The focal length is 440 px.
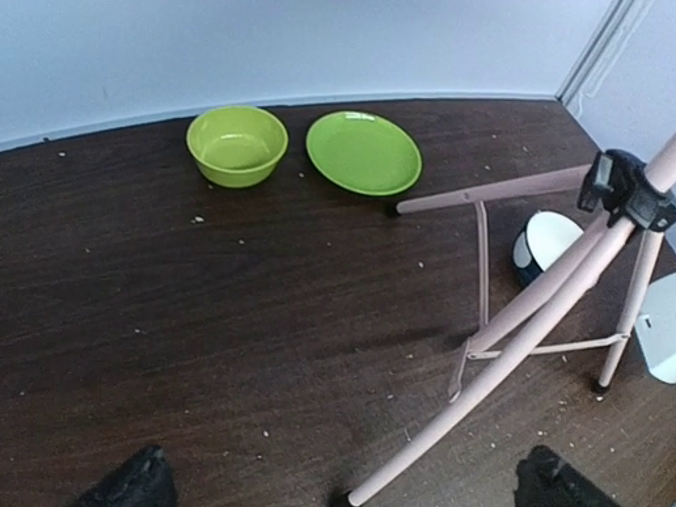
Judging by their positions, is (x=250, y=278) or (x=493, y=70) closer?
(x=250, y=278)

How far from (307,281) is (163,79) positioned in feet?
1.090

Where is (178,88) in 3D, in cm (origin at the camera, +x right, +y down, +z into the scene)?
(-21.5, -22.2, 54.1)

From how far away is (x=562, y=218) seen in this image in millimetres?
503

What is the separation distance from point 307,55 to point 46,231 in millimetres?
410

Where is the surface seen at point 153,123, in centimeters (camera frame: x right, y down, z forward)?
(-24.3, -17.0, 53.1)

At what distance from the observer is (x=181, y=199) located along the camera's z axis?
0.476 m

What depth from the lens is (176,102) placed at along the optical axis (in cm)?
55.9

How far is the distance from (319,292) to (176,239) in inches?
6.37

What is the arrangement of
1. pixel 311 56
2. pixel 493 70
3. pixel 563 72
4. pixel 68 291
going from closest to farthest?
pixel 68 291 < pixel 311 56 < pixel 493 70 < pixel 563 72

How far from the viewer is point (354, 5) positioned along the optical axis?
0.531 metres

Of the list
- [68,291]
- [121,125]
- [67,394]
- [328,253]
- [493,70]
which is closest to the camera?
[67,394]

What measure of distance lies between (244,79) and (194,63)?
7.7cm

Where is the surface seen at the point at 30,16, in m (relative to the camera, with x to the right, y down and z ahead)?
(-0.350, -0.268, 0.367)

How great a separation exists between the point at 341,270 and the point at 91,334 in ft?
0.866

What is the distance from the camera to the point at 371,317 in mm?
444

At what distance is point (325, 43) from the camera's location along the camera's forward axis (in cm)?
56.8

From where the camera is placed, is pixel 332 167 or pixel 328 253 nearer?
pixel 328 253

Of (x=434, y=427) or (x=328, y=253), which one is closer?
(x=434, y=427)

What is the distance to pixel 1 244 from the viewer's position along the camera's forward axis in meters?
0.392

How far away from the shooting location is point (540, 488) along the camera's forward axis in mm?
81

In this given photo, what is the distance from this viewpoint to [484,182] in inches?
23.58

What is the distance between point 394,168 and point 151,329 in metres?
0.355
